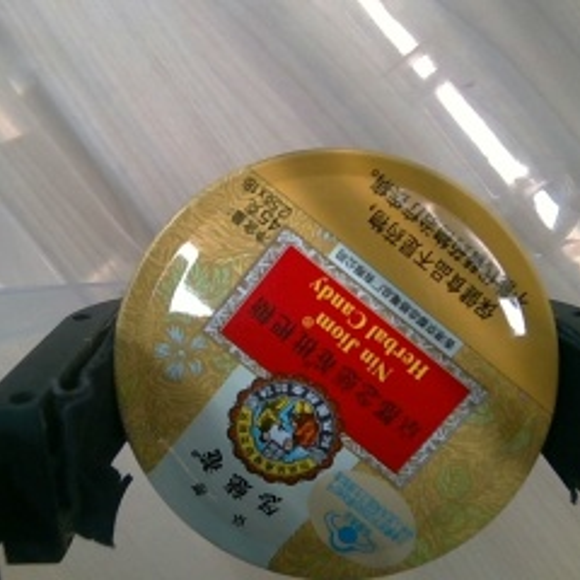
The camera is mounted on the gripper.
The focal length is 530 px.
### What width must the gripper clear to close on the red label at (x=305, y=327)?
About 0.5 inches.

